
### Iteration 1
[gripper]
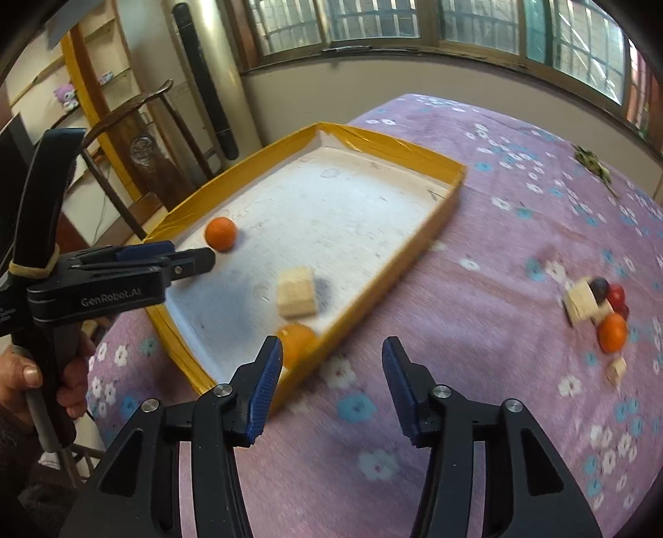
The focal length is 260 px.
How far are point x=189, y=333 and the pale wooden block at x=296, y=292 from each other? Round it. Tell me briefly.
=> About 11 cm apart.
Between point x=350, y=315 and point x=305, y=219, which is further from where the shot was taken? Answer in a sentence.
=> It would be point x=305, y=219.

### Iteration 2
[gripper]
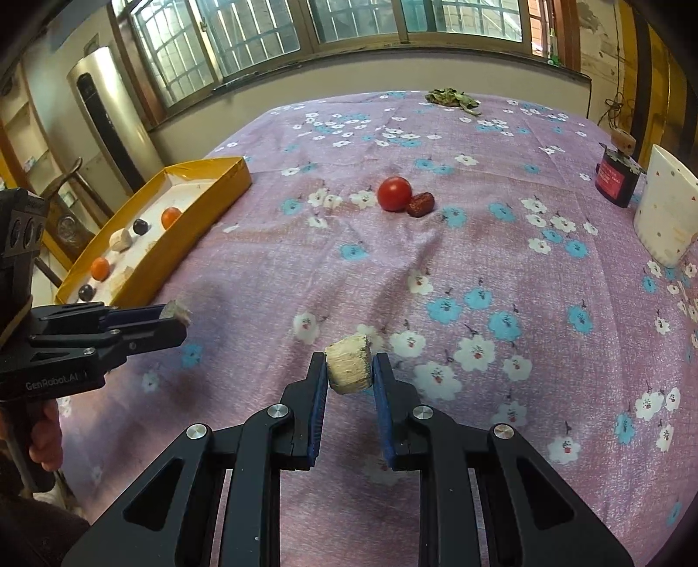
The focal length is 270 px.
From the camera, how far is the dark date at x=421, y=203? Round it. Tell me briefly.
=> Estimated at 21 cm.
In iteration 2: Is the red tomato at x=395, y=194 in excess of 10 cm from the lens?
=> Yes
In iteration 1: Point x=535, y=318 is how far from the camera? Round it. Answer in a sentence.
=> It's roughly 16 cm from the lens.
